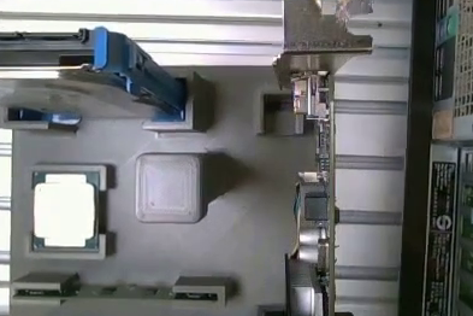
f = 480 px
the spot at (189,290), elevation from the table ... 2.7 centimeters
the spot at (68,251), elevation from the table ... 1.8 centimeters
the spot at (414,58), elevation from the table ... 1.5 centimeters
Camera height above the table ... 33.3 centimeters
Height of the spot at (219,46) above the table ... 0.0 centimeters
